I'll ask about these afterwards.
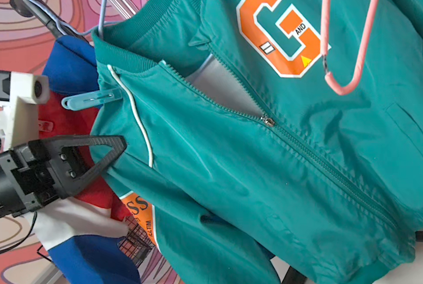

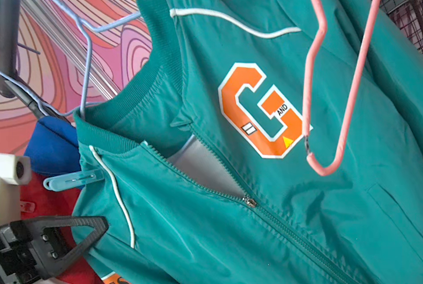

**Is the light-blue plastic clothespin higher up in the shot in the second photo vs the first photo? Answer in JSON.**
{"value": "no"}

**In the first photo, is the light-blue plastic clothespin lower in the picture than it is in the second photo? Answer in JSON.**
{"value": "no"}

